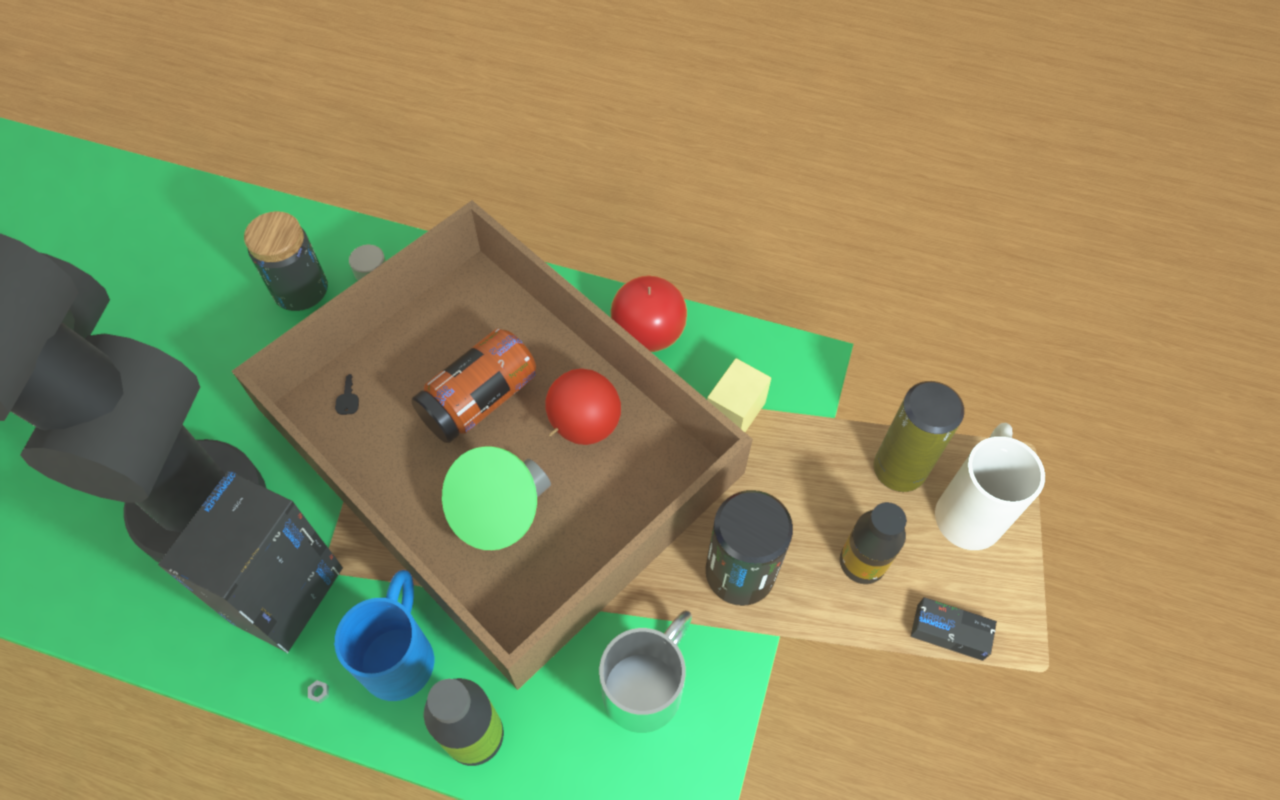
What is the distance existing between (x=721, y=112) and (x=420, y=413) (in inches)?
66.33

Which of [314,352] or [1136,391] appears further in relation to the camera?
[1136,391]

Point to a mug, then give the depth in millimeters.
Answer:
[644,676], 879 millimeters

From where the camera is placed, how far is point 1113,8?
2.63m

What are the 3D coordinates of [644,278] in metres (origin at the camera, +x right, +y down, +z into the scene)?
(0.005, -0.124, 1.012)

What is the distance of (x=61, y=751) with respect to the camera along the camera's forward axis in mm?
1698

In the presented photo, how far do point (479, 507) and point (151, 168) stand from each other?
2.056 ft

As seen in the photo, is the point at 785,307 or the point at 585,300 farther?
the point at 785,307

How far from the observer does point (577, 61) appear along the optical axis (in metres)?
2.52

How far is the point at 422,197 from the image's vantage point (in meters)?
2.30

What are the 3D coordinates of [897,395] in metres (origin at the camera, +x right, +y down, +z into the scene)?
(0.535, -0.009, 2.051)

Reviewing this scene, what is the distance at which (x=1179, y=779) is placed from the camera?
168.9 centimetres

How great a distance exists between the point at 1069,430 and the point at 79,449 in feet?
5.97

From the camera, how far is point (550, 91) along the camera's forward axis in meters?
2.47

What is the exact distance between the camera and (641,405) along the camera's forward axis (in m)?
1.01

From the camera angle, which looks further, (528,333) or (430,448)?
(528,333)

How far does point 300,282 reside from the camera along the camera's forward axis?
1.03 m

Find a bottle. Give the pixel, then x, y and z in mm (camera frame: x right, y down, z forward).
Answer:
(463, 721), at (-133, 243, 746)

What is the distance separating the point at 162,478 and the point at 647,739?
46.7cm
